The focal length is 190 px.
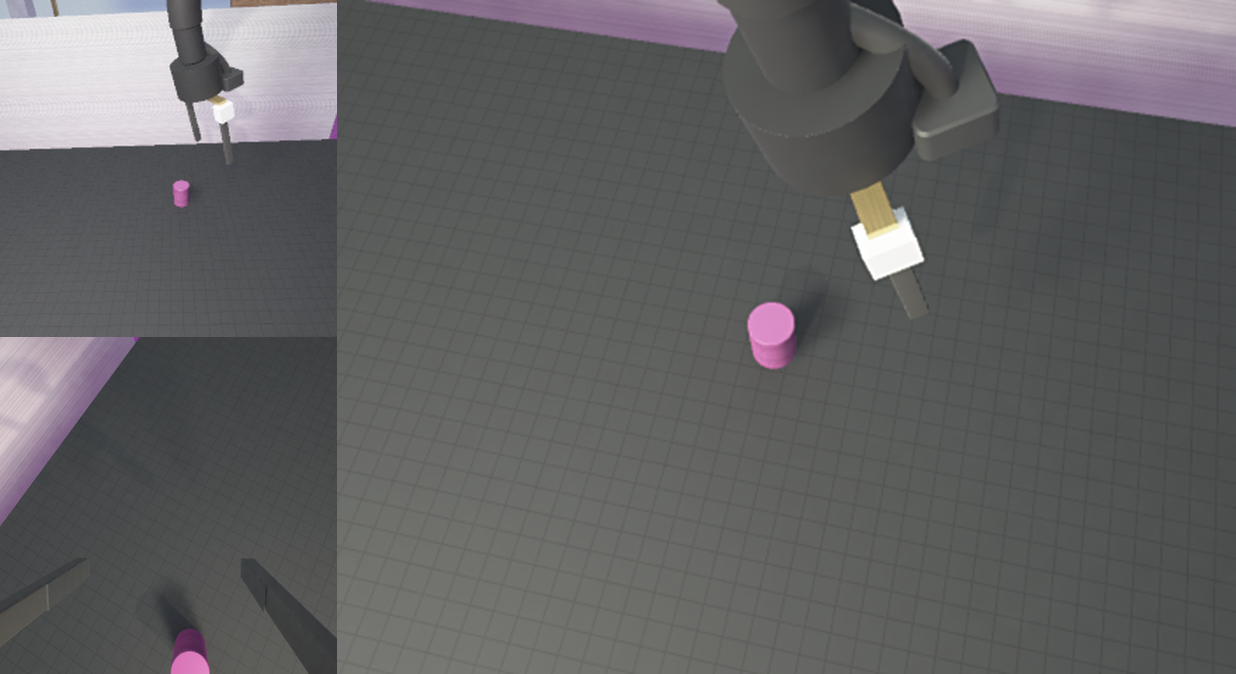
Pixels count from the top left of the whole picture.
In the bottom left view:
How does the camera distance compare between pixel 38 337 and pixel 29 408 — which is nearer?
pixel 38 337

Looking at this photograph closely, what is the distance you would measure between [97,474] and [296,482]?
0.233 meters

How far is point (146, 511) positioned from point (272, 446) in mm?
167

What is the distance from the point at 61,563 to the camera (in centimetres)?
21.6

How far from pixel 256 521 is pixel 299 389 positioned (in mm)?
183

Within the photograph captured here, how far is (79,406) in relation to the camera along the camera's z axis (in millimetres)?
568

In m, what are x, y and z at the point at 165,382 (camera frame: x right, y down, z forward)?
(-0.003, -0.162, 0.252)

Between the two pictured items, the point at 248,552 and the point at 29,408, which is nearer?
the point at 248,552

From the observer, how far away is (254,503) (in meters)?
0.204

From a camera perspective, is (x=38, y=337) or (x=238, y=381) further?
(x=38, y=337)

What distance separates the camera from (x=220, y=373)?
24.6 centimetres

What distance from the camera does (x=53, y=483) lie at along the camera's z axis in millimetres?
238

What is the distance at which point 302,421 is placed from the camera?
0.218m

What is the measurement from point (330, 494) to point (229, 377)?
19.2cm

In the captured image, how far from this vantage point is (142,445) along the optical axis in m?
0.236

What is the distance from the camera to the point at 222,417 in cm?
23.2

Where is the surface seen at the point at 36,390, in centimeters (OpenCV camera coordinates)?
(-29.3, -25.7, 45.3)
